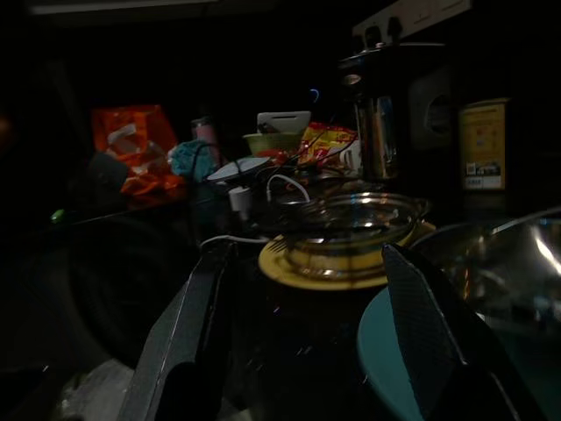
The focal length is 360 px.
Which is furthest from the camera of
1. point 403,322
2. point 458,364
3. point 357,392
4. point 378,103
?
point 378,103

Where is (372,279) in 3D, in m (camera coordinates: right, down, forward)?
(0.089, 0.072, 0.339)

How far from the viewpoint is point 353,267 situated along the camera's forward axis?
0.35m

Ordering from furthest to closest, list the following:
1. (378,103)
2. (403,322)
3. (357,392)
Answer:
1. (378,103)
2. (357,392)
3. (403,322)

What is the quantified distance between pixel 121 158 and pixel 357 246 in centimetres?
94.8

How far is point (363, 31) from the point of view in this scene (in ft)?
3.08

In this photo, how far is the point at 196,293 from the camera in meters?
0.08

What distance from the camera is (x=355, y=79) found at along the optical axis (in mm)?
570

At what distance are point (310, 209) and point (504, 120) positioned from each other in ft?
1.11

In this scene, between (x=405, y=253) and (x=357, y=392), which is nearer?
(x=405, y=253)

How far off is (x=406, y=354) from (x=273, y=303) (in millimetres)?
278

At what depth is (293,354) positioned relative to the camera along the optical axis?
0.897ft

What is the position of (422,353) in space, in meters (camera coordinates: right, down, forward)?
(0.032, 0.033, 0.078)

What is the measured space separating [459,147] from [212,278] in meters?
0.62

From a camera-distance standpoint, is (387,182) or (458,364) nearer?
(458,364)

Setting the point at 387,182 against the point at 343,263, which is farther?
the point at 387,182

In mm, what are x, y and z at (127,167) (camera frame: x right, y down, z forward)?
(-411, -98, 968)

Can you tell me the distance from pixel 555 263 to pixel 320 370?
0.561ft

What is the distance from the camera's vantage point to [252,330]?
31.8 cm

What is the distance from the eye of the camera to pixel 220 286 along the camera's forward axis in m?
0.08

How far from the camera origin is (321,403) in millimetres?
221

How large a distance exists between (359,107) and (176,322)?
23.15 inches

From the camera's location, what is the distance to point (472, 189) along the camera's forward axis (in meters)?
0.60
